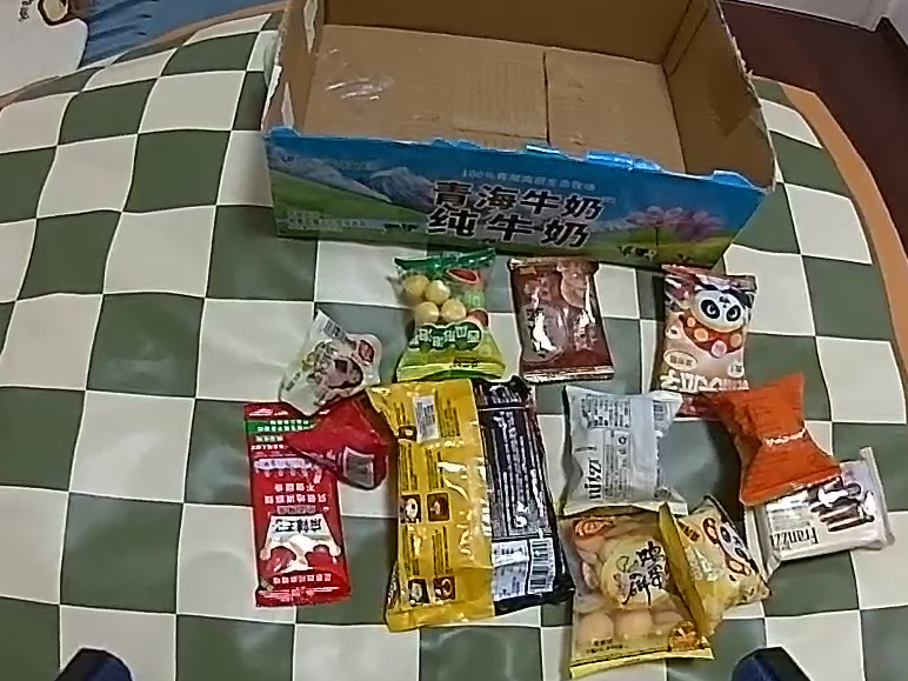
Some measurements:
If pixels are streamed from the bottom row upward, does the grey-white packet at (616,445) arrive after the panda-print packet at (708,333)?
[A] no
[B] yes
A
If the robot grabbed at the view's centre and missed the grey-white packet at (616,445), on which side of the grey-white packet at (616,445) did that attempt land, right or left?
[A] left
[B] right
A
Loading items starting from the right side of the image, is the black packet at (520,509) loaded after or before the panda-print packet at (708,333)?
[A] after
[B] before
A
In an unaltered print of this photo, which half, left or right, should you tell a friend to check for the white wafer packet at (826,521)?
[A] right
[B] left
A
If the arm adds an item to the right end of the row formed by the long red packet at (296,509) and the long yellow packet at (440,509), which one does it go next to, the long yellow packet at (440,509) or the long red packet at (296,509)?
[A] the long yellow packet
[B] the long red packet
A
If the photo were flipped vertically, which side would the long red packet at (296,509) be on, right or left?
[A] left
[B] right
A
